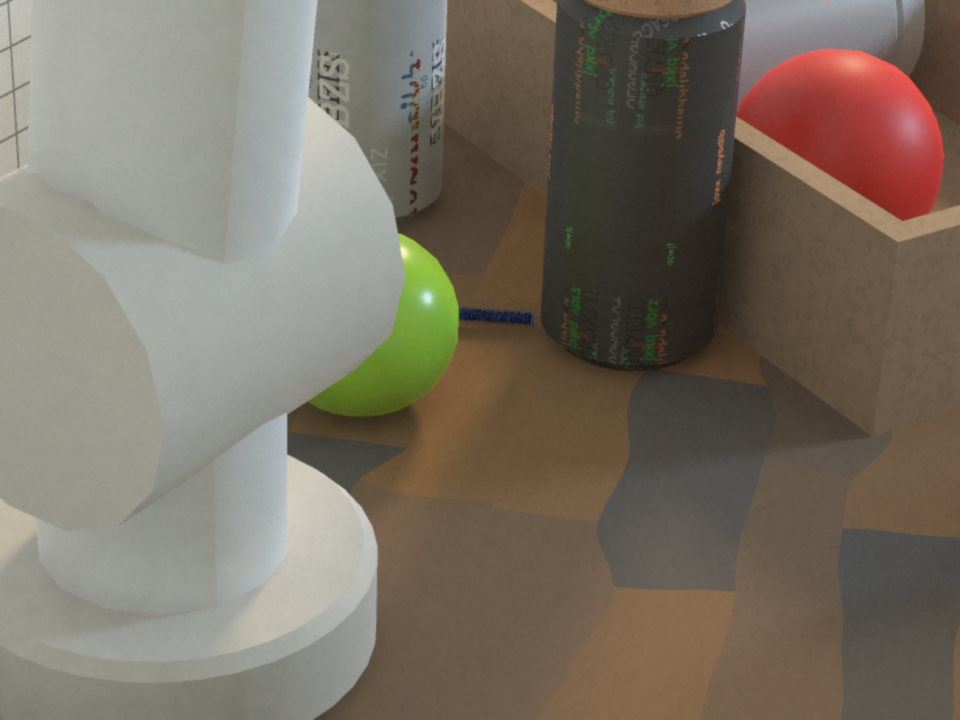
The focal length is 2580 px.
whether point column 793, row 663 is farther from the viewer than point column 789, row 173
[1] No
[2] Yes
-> 1
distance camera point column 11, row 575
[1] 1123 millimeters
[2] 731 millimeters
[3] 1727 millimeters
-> 2
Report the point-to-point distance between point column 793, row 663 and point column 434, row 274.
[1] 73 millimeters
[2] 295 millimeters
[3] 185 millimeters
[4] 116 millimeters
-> 3
